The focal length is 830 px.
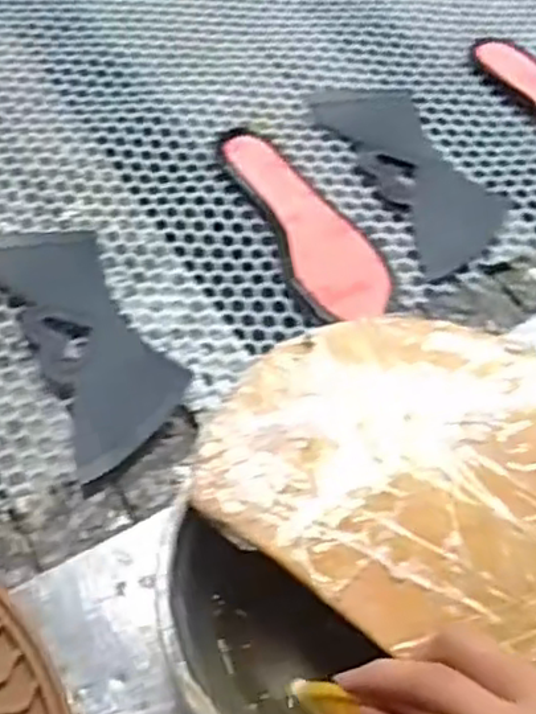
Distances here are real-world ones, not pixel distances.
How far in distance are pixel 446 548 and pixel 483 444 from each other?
6.6 cm

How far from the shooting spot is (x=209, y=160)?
70.4 centimetres

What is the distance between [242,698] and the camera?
0.407m

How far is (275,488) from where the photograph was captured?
42.2 centimetres

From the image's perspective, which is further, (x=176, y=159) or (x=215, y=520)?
(x=176, y=159)

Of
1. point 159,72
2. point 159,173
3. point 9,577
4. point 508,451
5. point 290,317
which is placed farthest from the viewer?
point 159,72

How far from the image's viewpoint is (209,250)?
0.650 metres

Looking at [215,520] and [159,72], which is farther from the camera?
[159,72]

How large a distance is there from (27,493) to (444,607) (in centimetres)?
27.3

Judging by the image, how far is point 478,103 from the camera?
770 mm

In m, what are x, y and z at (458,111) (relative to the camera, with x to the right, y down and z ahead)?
(0.166, -0.212, 0.764)

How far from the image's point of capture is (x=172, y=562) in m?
0.404

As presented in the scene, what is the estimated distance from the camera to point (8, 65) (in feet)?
2.518

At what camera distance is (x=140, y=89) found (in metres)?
0.756

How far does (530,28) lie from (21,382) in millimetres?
597

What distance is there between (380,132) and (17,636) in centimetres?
56.1

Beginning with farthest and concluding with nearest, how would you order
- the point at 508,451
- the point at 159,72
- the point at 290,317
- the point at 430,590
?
the point at 159,72, the point at 290,317, the point at 508,451, the point at 430,590

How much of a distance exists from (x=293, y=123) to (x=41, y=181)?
219 millimetres

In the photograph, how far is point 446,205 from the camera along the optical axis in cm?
68.6

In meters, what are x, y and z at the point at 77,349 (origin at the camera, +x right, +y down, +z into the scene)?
(-0.133, -0.004, 0.580)

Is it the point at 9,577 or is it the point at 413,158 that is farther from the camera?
the point at 413,158

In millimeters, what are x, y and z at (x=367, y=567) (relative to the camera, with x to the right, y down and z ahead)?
(48, 103, 395)

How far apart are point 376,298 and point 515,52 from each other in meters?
0.327
